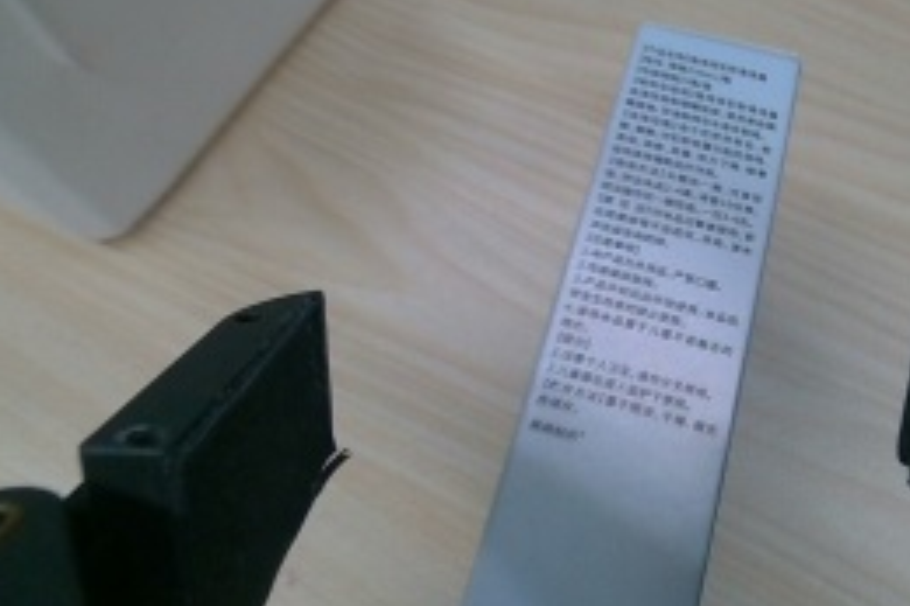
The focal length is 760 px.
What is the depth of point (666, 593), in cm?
11.5
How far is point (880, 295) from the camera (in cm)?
23.0
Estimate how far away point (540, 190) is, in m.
0.247
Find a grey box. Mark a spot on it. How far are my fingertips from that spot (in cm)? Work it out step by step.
Where the fingertips would meet: pixel (601, 321), depth ≈ 11.2 cm
Grey box: pixel (652, 313), depth ≈ 13.4 cm
Forward = object depth − fingertip depth = 13.4 − 11.2 = 2.2 cm
Right of the fingertips ≈ 1.1 cm
Down from the fingertips ≈ 0.0 cm
Total distance = √(forward² + right² + down²) = √(2.2² + 1.1² + 0.0²) = 2.5 cm
